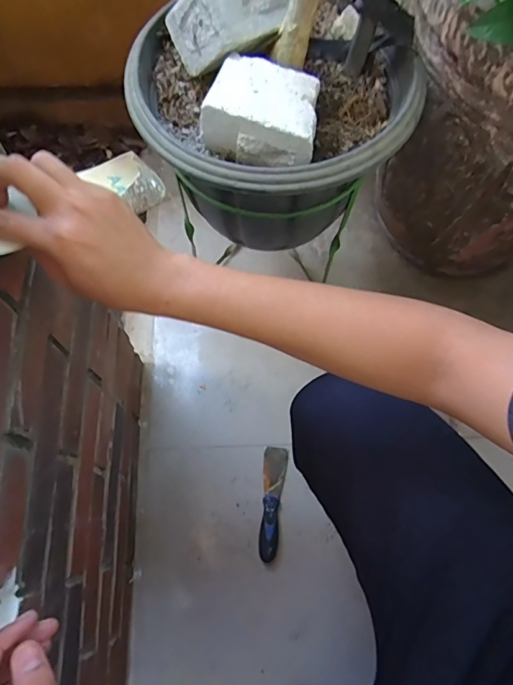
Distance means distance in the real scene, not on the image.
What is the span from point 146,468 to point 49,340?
41.7 centimetres

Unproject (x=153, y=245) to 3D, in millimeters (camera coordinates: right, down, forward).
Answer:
(-86, -80, 376)

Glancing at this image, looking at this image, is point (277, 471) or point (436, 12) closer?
point (436, 12)

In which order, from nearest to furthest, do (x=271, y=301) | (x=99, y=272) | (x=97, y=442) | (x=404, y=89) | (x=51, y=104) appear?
(x=99, y=272) → (x=271, y=301) → (x=404, y=89) → (x=97, y=442) → (x=51, y=104)

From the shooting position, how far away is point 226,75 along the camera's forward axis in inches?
20.33

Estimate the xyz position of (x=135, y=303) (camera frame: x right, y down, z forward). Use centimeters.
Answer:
(-9.9, -3.2, 36.9)

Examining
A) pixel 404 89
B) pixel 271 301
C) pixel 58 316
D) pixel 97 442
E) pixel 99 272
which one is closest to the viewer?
pixel 99 272

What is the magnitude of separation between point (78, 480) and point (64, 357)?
157mm

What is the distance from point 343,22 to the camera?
60.1 cm

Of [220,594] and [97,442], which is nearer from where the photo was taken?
[97,442]

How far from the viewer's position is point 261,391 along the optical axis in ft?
2.99

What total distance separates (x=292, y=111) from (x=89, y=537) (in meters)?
0.58

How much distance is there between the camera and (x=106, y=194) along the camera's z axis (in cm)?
35.7

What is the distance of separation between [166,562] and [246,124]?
0.72 meters

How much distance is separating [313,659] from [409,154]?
0.87 m

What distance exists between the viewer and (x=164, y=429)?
0.88 m

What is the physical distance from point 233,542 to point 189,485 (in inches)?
5.11

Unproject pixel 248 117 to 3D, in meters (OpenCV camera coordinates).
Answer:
(-0.009, -0.248, 0.500)

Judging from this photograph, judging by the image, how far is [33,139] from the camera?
44.34 inches

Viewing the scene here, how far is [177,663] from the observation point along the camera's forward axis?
74.9 centimetres

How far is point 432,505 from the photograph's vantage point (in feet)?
1.70

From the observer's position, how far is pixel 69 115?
1.14m

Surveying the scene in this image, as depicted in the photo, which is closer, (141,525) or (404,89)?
(404,89)
